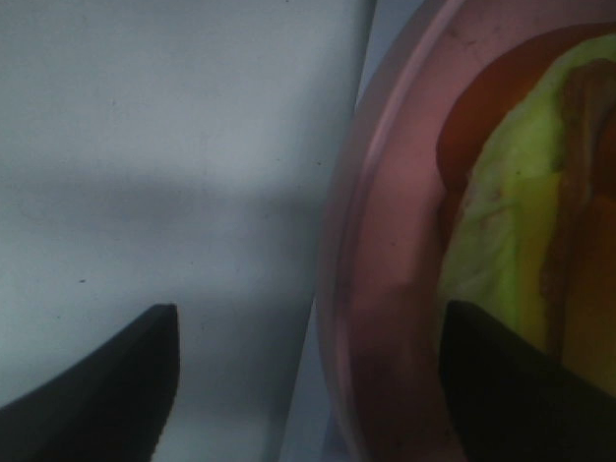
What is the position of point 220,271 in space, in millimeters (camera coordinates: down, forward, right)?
(16, 194, -34)

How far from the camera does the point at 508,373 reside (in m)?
0.09

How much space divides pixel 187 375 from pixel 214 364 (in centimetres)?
1.1

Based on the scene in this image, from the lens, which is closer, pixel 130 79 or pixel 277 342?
pixel 130 79

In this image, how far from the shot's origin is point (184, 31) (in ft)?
0.56

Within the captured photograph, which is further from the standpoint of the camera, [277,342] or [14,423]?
[277,342]

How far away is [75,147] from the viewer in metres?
0.16

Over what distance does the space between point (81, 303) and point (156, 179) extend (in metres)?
0.05

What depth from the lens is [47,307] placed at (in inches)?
6.76

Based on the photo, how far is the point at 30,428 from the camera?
0.07 meters

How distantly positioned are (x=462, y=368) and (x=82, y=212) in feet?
0.43

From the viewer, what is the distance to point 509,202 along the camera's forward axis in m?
0.13

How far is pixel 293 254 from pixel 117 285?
6.8cm

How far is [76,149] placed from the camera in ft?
0.54

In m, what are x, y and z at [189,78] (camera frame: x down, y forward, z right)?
(-0.054, 0.173, -0.042)

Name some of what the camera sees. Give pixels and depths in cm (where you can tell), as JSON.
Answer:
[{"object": "sandwich", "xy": [508, 220], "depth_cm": 12.8}, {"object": "pink plate", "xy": [380, 290]}]

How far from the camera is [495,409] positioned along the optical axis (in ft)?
0.31

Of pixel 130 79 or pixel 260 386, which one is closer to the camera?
pixel 130 79
